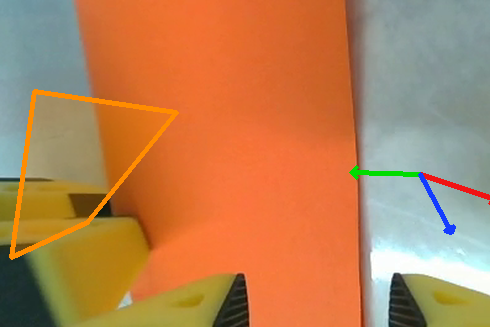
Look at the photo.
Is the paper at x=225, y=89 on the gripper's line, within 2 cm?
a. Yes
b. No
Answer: b
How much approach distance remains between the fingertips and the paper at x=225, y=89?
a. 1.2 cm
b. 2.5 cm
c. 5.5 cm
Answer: c
